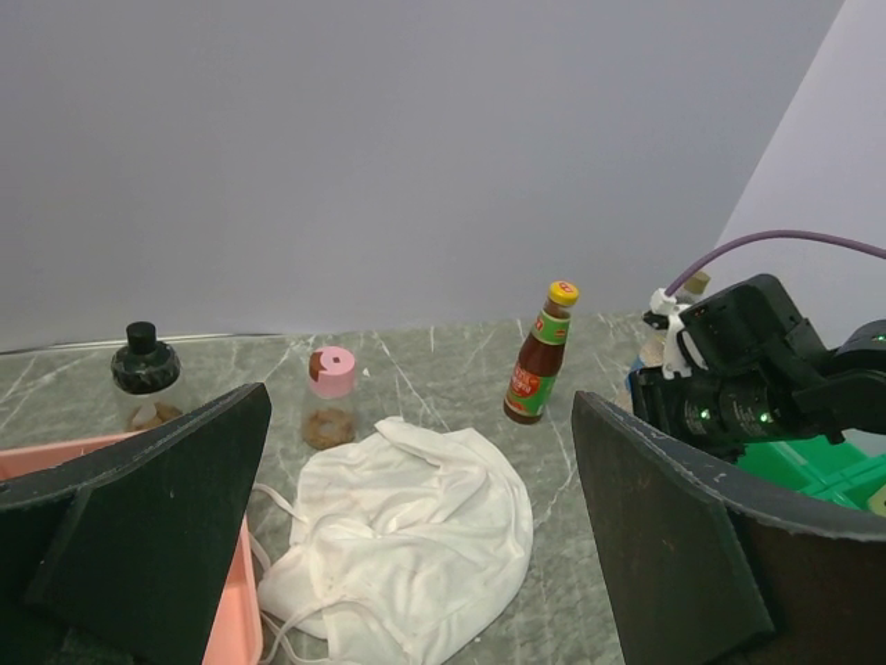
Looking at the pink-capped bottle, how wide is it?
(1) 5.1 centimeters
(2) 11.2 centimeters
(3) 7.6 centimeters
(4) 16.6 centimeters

1

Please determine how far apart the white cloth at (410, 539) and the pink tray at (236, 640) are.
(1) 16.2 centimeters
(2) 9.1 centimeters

1

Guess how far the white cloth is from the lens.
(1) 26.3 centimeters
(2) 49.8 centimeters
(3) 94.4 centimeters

2

